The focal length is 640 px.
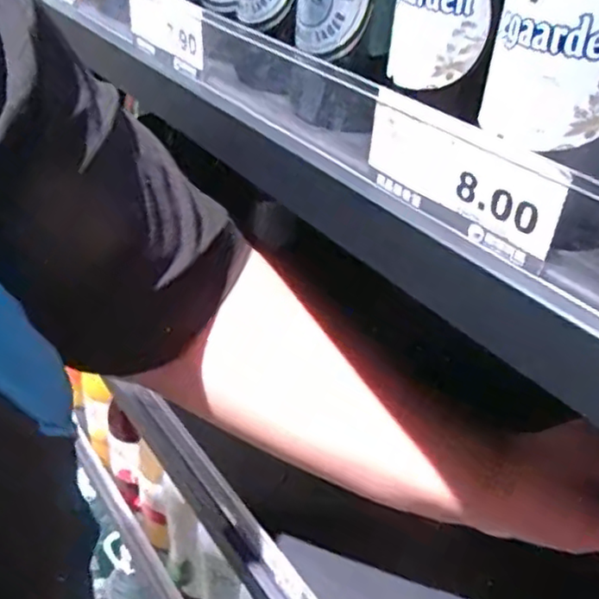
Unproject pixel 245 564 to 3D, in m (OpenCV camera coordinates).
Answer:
(-0.045, 0.222, 0.539)

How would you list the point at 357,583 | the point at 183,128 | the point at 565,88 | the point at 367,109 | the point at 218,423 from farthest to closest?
the point at 357,583 → the point at 218,423 → the point at 183,128 → the point at 367,109 → the point at 565,88

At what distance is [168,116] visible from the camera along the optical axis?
372mm

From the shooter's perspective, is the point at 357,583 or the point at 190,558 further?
the point at 190,558

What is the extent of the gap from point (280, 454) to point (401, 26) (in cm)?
27.7

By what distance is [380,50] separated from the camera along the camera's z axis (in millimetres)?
304

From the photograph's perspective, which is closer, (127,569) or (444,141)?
(444,141)

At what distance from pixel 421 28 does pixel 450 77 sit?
0.074ft

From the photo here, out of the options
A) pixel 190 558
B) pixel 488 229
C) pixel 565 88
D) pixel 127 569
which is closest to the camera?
pixel 565 88

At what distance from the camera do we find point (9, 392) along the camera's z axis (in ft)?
0.924

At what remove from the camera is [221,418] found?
0.419 m

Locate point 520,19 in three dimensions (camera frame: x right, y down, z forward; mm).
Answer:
(71, -90, 206)

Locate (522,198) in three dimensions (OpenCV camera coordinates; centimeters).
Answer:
(7.6, -3.5, 21.9)

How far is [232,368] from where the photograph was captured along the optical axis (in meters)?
0.405

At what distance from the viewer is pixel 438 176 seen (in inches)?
9.73

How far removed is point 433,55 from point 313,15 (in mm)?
70

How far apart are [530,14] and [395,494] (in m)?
0.297

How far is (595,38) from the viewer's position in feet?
0.628

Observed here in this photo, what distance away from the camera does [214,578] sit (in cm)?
75.6

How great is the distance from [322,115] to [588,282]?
14.0cm

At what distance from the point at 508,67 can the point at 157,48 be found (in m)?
0.257

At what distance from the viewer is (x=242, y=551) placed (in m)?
0.546

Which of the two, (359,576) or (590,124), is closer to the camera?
(590,124)
